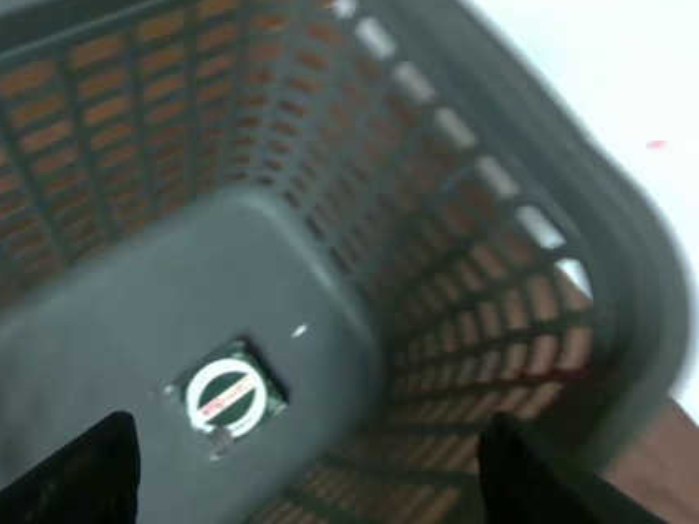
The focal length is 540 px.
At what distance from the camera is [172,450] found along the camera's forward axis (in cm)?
38.3

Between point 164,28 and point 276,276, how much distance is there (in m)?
0.237

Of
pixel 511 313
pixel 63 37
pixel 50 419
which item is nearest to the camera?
pixel 63 37

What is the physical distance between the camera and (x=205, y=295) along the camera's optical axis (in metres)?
0.433

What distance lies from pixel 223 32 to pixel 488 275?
0.694ft

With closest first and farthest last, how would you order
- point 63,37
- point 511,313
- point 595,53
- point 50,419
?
point 63,37, point 511,313, point 50,419, point 595,53

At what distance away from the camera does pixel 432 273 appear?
380 mm

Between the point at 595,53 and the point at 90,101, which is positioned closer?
the point at 90,101

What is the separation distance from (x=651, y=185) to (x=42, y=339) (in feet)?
1.678

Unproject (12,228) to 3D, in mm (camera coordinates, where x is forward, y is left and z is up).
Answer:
(314, 209, 20)

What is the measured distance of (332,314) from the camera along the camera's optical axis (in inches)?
18.12

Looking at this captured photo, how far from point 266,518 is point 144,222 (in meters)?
0.236

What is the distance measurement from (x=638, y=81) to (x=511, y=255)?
0.228 meters

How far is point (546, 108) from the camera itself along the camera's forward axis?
27.5cm

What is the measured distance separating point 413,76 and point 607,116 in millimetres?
250

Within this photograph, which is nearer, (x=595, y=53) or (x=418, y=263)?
(x=418, y=263)

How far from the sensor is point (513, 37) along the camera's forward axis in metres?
0.498

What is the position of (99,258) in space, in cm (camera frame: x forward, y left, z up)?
(40.9, 19.7, 0.3)

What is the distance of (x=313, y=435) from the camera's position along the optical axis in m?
0.416

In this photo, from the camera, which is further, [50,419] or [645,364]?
[50,419]

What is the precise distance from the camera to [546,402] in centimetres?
26.3

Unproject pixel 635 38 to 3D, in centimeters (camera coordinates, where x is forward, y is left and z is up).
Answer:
(42.1, -21.7, 17.0)

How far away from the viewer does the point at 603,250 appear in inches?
10.53
